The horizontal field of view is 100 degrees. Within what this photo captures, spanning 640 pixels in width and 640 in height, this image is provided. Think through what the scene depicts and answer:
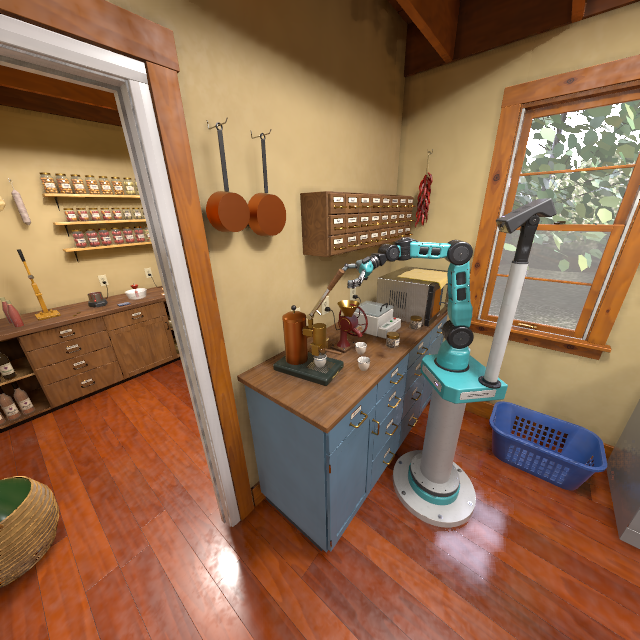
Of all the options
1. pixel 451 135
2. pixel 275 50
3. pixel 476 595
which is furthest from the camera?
pixel 451 135

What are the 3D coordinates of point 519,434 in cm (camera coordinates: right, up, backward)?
(154.3, -88.6, -207.6)

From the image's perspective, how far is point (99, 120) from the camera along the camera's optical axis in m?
2.586

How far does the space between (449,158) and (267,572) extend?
2687mm

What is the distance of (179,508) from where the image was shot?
1617 mm

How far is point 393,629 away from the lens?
3.709 feet

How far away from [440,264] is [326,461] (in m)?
1.707

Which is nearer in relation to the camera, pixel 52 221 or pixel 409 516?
pixel 409 516

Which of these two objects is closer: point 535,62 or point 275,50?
point 275,50

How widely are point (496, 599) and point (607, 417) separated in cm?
136.3

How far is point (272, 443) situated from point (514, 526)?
1420 millimetres

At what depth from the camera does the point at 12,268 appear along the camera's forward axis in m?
2.382

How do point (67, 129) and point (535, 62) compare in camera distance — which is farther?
point (67, 129)

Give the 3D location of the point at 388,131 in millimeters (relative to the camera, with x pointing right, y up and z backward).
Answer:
(477, 1313, -1870)

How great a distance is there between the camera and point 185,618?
117.7cm

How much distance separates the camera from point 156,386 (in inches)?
109.18

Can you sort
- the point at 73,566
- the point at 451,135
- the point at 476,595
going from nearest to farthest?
1. the point at 476,595
2. the point at 73,566
3. the point at 451,135

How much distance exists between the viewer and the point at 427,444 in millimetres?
1544

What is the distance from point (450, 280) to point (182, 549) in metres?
1.937

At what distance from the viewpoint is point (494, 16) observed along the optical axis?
4.943 feet

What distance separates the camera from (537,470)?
1722 mm

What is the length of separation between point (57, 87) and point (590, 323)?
4.072 metres

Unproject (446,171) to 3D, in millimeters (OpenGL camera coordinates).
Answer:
(895, 1050, -1898)
